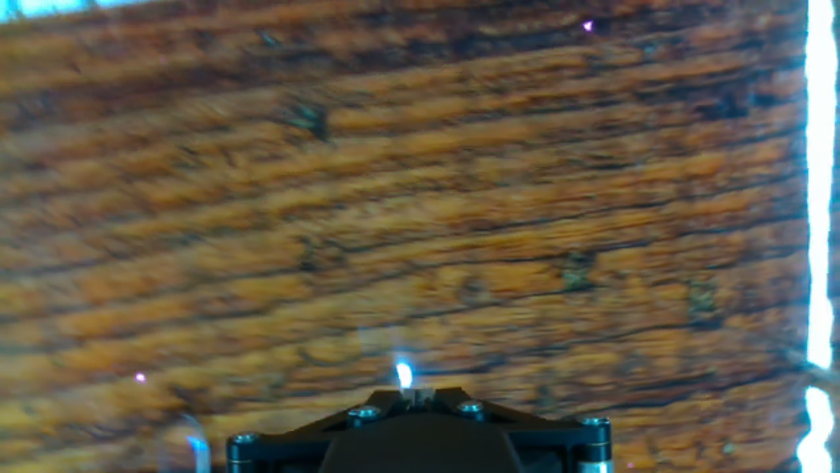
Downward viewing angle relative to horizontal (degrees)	85
